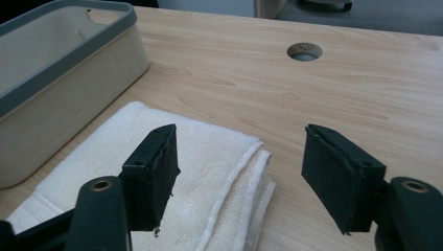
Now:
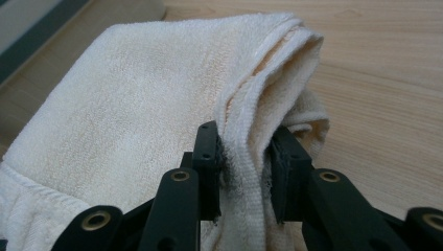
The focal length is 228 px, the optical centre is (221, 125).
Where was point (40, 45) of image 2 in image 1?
[36, 90]
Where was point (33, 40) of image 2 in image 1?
[32, 86]
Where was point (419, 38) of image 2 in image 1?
[333, 122]
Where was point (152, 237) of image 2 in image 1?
on the gripper
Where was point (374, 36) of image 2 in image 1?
[306, 115]
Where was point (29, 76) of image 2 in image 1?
[20, 116]
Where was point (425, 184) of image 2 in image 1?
[328, 230]
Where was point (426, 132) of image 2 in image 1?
hidden
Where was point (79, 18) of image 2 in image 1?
[75, 70]
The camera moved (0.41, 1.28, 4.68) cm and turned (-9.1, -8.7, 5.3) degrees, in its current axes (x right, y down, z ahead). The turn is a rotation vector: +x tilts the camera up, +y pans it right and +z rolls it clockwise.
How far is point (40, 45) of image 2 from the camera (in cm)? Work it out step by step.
Match in image 1: (36, 90)
Lens distortion: small
With the camera's turn undone = (36, 90) rotated by (9.1, 8.7, -5.3) degrees = (79, 72)
Shift in x = 79 - 40 = 39 px
Pixels from centre = 79 - 221 = -142 px
Depth = (focal length · move right - pixels from centre · move ahead) / shift = (228 · 0.41 - (-142) · 4.68) / 39 = (93.48 - (-664.56)) / 39 = 758.04 / 39 = 19.4 cm
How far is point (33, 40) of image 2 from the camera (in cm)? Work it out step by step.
Match in image 1: (32, 86)
Lens distortion: small
With the camera's turn undone = (32, 86) rotated by (9.1, 8.7, -5.3) degrees = (75, 69)
Shift in x = 75 - 33 = 42 px
Pixels from centre = 75 - 221 = -146 px
Depth = (focal length · move right - pixels from centre · move ahead) / shift = (228 · 0.41 - (-146) · 4.68) / 42 = (93.48 - (-683.28)) / 42 = 776.76 / 42 = 18.5 cm
